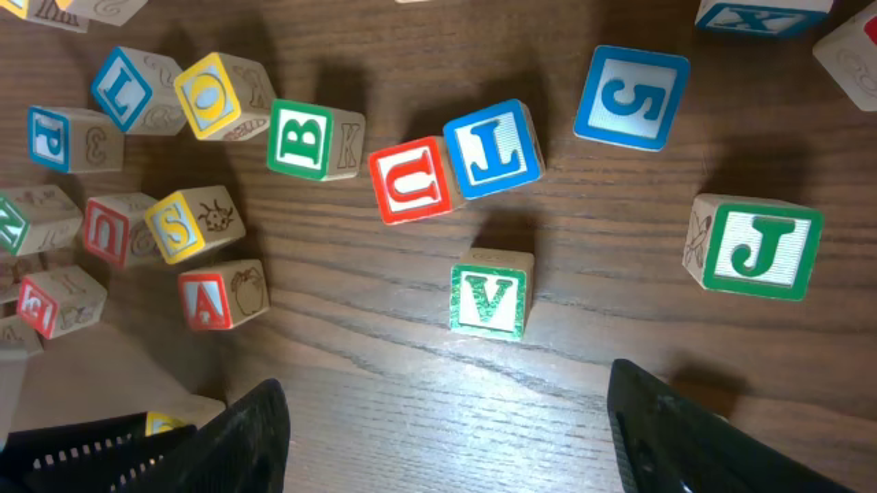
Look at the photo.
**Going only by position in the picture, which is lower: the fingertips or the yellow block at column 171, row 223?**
the fingertips

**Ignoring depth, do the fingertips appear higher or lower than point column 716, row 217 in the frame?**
lower

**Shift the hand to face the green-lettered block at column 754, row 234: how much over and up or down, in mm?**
right: 103 mm, up: 15 mm

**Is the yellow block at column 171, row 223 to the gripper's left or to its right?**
left

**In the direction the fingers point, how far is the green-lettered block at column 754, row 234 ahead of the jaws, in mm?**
60 mm

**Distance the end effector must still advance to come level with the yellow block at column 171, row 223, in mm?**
130 mm

